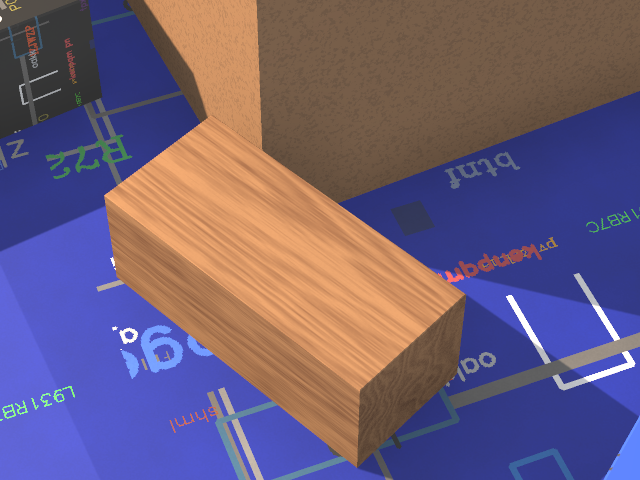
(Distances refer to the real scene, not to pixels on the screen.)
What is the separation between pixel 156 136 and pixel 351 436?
0.597ft

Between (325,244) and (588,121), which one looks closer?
(325,244)

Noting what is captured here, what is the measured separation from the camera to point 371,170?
0.674 metres

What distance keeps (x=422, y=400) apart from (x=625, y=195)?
0.450 feet

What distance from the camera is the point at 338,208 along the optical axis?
611mm

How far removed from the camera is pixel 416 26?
0.621 meters

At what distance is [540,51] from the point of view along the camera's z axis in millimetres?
667

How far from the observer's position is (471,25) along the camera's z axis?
2.084 ft

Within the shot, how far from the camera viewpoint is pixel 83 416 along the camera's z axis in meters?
0.613

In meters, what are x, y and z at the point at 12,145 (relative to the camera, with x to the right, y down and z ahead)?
(-0.131, -0.040, 0.699)

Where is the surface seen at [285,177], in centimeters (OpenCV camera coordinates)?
(-1.3, -2.4, 62.1)

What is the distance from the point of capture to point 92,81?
0.706m

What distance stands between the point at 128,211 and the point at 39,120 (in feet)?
0.375

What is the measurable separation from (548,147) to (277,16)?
0.166 metres

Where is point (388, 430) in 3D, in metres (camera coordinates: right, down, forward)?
(0.025, 0.070, 0.603)

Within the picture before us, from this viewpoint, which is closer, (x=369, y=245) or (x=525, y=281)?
(x=369, y=245)

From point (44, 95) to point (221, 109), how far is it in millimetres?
82

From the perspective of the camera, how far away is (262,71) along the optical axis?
600 millimetres

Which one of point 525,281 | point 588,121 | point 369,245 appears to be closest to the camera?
point 369,245

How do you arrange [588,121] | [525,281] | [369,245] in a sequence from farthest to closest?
[588,121] > [525,281] > [369,245]

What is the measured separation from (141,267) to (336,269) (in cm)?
8.3

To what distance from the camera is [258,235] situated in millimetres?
603
